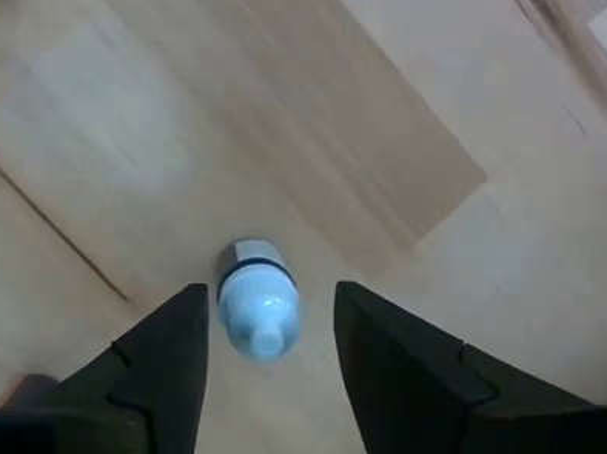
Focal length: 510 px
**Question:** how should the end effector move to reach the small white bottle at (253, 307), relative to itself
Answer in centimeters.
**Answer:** Shift 0.7 cm left, 0.5 cm up and 0.8 cm back.

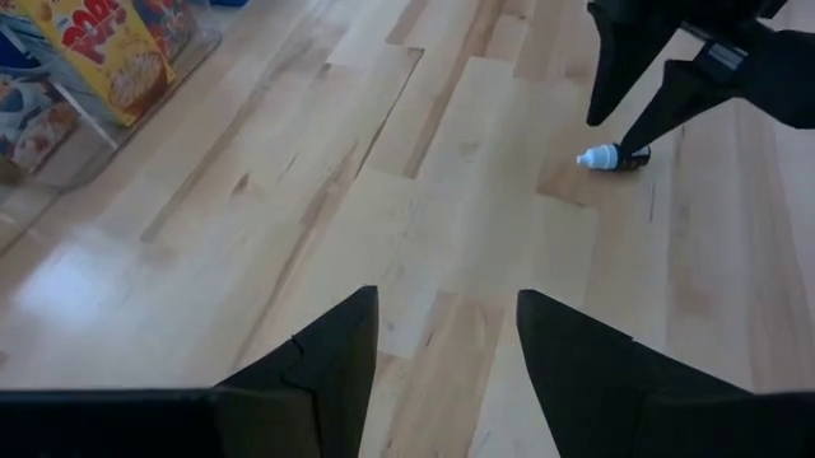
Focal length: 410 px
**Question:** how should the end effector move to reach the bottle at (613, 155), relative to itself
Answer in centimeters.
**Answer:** Shift 13.1 cm right, 0.8 cm up and 19.5 cm forward.

